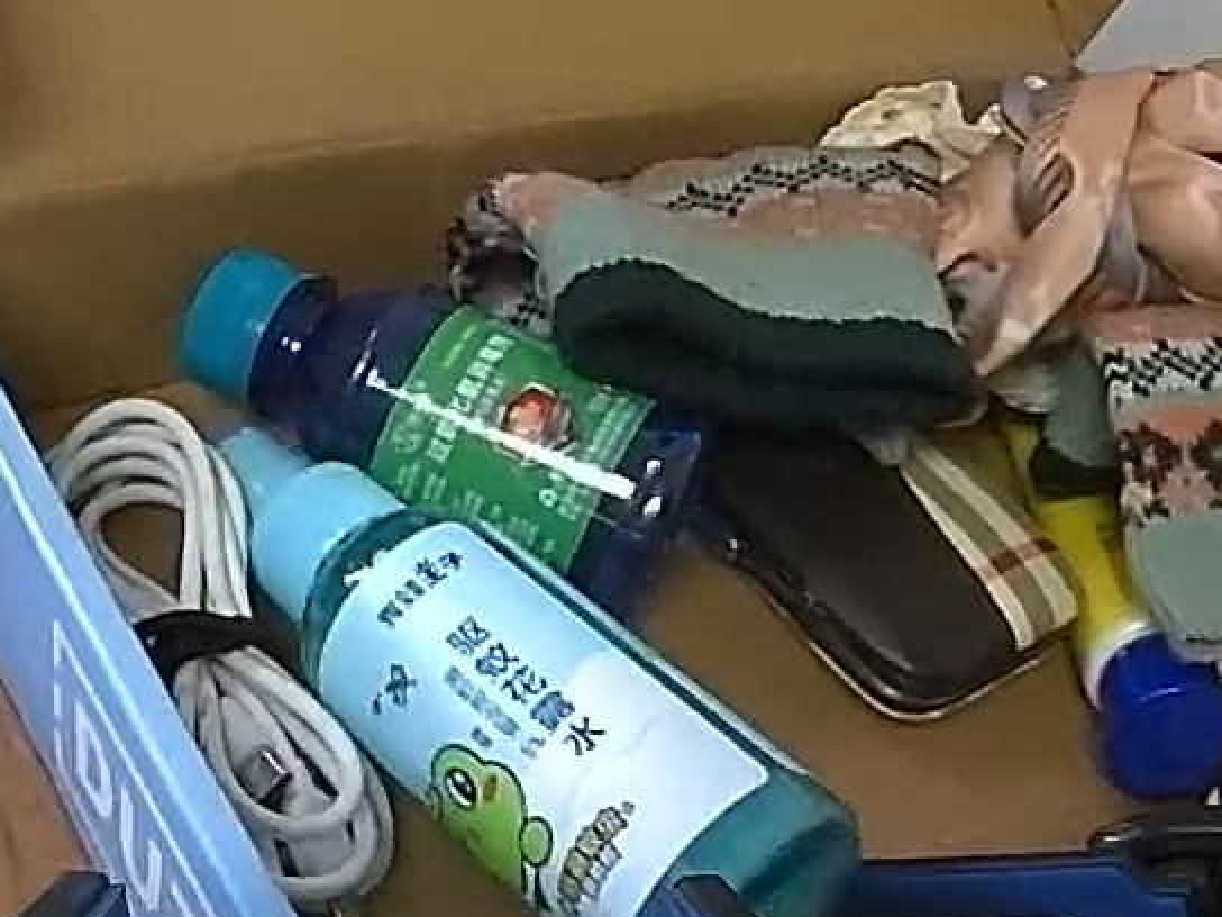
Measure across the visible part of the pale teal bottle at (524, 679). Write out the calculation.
Real size: about 4.0 cm
Edge pixels: (424, 803), (588, 601)
Size in the image = sqrt((588 - 424)^2 + (803 - 601)^2) = 260 px
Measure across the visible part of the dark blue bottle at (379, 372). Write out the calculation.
Real size: about 10.2 cm
Edge pixels: (201, 281), (682, 529)
Size in the image = sqrt((682 - 201)^2 + (529 - 281)^2) = 541 px
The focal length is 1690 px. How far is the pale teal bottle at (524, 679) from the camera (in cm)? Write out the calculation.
Distance = focal length * real size / size in the image = 1690 * 4.0 / 260 = 26.0 cm
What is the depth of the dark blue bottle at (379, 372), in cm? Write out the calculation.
Distance = focal length * real size / size in the image = 1690 * 10.2 / 541 = 31.9 cm
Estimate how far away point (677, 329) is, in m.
0.290
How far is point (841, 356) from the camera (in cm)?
29.5
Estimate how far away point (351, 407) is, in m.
0.302
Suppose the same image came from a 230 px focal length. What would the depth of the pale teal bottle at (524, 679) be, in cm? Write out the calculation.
Distance = focal length * real size / size in the image = 230 * 4.0 / 260 = 3.5 cm
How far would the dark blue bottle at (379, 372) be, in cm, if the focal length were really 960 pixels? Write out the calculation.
Distance = focal length * real size / size in the image = 960 * 10.2 / 541 = 18.1 cm
